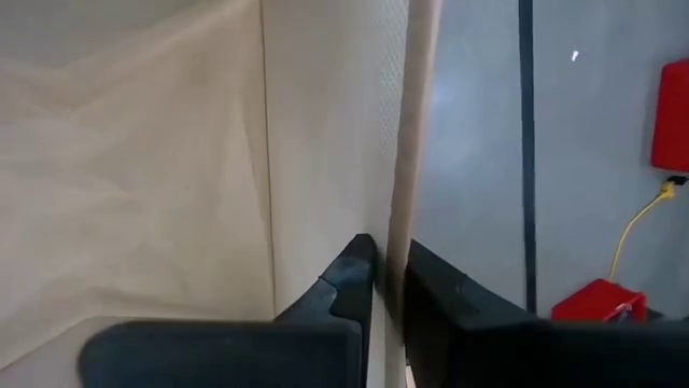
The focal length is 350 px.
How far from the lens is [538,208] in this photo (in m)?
1.46

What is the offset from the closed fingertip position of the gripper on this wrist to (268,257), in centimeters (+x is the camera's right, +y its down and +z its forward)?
(-7.1, 3.4, 18.4)

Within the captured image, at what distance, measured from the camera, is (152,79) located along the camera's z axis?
23.7 cm

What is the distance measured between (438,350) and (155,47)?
25.5 cm

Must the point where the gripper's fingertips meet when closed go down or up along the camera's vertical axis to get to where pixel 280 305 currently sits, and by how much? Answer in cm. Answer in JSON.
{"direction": "down", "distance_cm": 7.3}

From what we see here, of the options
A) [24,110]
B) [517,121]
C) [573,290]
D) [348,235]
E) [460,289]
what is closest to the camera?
[460,289]

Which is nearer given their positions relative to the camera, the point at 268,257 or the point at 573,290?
the point at 268,257

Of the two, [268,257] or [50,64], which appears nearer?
[50,64]

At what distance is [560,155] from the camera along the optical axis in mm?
1434

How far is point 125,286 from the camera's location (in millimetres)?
257

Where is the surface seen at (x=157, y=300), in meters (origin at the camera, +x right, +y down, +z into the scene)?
(-0.141, 0.082, 0.267)

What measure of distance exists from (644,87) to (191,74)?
199.0 centimetres

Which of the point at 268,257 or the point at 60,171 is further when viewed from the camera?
the point at 268,257

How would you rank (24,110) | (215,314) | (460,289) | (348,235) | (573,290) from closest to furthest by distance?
(460,289), (348,235), (24,110), (215,314), (573,290)

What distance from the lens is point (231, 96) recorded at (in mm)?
258

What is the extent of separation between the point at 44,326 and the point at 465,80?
1215mm

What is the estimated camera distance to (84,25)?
215 millimetres

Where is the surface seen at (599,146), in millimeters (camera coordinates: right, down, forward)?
(1130, -208, 1515)

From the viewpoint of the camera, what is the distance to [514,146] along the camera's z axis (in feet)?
4.34

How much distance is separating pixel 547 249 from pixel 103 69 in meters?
1.74

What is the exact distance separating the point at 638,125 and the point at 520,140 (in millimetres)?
742

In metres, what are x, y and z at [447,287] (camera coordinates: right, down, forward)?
(0.021, 0.019, 0.070)

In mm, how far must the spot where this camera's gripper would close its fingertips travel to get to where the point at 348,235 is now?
27

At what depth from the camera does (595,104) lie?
4.736 ft

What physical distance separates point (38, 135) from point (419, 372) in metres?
0.26

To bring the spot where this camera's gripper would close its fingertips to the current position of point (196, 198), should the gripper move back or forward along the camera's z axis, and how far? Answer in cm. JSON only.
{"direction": "forward", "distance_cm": 15.6}

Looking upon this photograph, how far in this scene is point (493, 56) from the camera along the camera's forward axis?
46.94 inches
